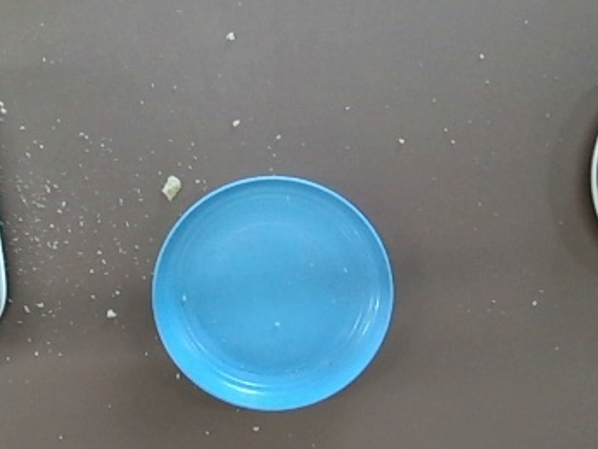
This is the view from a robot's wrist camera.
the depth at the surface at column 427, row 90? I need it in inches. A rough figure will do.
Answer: I'd estimate 22 inches.
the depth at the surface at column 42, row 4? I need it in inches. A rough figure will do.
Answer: I'd estimate 21 inches.
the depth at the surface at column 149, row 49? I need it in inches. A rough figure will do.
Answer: I'd estimate 21 inches.
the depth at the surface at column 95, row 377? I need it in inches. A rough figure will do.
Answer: I'd estimate 22 inches.
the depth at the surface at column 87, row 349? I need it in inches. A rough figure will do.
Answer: I'd estimate 22 inches.
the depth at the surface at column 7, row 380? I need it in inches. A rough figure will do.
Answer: I'd estimate 22 inches.
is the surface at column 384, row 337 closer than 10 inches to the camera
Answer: no
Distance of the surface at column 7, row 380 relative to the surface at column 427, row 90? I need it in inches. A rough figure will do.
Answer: roughly 17 inches
